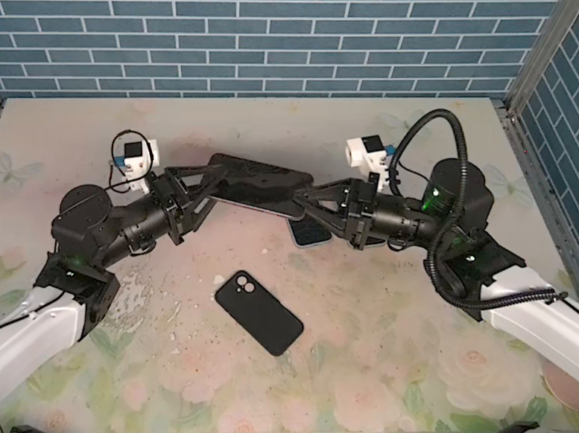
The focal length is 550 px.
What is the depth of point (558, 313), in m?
0.53
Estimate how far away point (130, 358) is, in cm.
87.7
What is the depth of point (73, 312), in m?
0.59
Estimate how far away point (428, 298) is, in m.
0.94
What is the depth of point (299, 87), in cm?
124.6
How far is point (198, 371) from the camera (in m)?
0.86
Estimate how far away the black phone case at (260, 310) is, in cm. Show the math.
Opposite edges: (228, 279), (291, 342)
Actual span ≈ 14.8 cm
Span in the image = √((291 − 228)² + (342 − 279)²) = 89 px
Distance = focal length × actual span ÷ span in the image = 550 × 14.8 ÷ 89 = 91.5 cm
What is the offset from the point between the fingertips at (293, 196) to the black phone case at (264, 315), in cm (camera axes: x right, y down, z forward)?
-2.8, 21.9, 20.8
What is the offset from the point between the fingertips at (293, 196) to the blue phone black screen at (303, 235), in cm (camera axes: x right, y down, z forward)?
4.9, 9.5, 28.4
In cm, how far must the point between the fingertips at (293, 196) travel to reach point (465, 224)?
21.2
